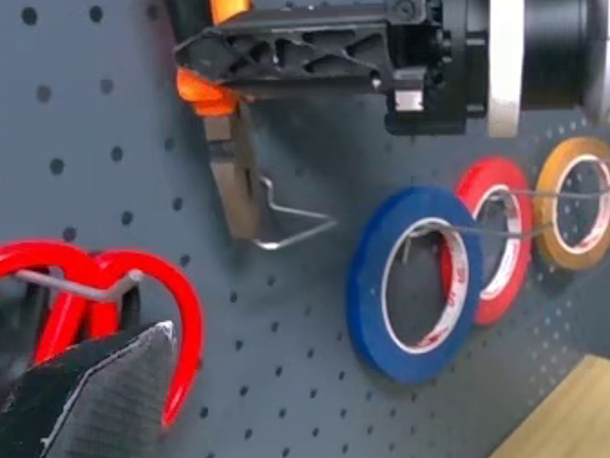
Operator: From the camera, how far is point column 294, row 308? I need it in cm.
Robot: about 35.5 cm
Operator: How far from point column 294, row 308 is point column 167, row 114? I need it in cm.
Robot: about 12.0 cm
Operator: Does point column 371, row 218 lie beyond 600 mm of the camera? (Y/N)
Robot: N
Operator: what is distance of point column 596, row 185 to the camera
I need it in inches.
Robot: about 22.7 in
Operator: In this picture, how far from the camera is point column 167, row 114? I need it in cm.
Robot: about 28.4 cm
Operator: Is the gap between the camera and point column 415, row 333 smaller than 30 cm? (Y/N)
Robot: N
